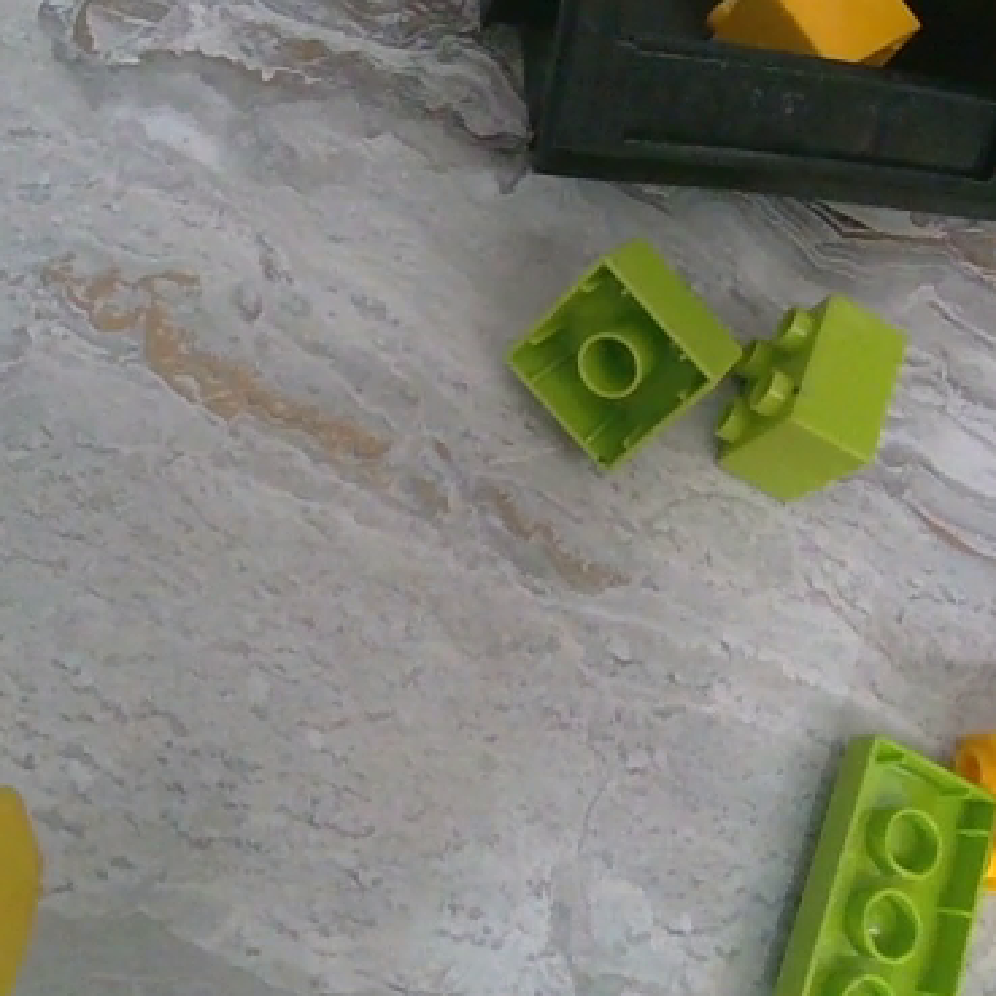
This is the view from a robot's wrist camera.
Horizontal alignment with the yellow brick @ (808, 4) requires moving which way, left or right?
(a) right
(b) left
a

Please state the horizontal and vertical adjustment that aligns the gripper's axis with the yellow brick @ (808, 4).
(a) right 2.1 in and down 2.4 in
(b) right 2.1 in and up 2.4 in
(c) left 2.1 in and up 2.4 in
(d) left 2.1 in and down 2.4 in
b

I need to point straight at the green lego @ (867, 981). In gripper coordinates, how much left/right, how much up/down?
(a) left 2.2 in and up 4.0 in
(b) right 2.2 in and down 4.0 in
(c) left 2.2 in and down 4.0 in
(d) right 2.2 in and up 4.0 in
b

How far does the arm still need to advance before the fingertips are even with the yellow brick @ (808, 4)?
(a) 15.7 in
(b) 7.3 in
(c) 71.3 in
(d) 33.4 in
b

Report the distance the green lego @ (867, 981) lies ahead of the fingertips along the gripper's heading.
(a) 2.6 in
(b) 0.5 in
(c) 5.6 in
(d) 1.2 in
a

